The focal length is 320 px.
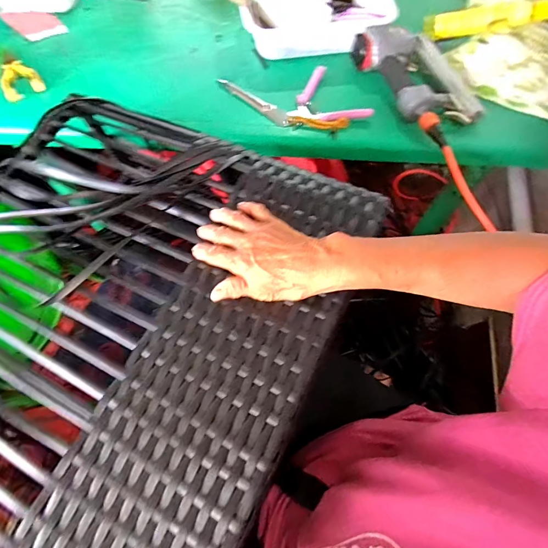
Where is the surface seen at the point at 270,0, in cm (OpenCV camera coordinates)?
(-0.7, -54.4, 63.4)

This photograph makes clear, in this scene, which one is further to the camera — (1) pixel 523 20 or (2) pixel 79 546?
(1) pixel 523 20

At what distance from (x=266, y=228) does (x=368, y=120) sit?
0.375m

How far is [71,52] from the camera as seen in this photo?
2.154ft

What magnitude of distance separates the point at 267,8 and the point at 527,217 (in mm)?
661

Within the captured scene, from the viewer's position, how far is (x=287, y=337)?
0.313 metres

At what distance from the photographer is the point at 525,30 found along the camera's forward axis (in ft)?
2.045

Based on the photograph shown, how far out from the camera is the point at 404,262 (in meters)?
0.278

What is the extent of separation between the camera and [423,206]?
3.285 feet

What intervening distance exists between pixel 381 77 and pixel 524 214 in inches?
15.47

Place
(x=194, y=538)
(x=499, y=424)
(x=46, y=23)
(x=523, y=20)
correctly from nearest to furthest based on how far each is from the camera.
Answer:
(x=499, y=424) → (x=194, y=538) → (x=523, y=20) → (x=46, y=23)

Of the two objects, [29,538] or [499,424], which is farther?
[29,538]

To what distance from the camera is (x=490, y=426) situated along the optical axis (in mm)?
236

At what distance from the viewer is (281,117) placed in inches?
22.48

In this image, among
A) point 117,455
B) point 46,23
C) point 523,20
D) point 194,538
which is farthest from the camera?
point 46,23

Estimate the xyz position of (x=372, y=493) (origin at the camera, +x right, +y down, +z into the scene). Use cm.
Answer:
(8.0, 18.0, 26.1)

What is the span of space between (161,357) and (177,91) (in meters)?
0.528

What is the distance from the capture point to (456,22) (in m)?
0.611

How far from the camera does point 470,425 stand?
0.257m

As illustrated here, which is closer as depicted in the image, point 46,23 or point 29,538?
point 29,538

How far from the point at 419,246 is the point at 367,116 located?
37.9cm

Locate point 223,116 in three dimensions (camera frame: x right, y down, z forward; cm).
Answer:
(-9.3, -29.4, 59.2)

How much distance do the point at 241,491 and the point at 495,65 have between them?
77.0 centimetres
